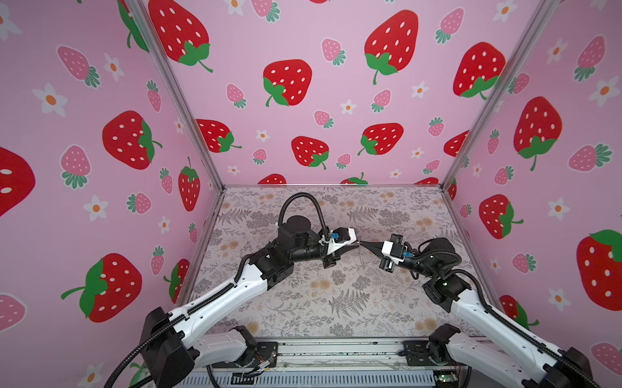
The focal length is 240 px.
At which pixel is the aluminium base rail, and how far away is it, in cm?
(362, 362), 74.6 cm
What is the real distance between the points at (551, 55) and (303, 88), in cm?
77.5
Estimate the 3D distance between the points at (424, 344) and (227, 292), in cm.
66.4
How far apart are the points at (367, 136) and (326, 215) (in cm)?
40.6
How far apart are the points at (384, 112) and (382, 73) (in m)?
0.150
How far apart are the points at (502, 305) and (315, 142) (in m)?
1.000
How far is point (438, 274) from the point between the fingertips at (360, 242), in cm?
20.6
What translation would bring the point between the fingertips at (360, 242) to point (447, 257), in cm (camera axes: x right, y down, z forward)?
17.8, 1.8, -12.2
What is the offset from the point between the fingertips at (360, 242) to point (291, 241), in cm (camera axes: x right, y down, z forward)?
-17.5, -2.1, -13.0
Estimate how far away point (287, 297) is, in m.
0.881
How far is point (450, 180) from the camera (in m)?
1.234
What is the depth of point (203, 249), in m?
1.023
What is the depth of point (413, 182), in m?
1.288
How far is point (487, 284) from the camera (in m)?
0.958
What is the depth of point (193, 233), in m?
1.031
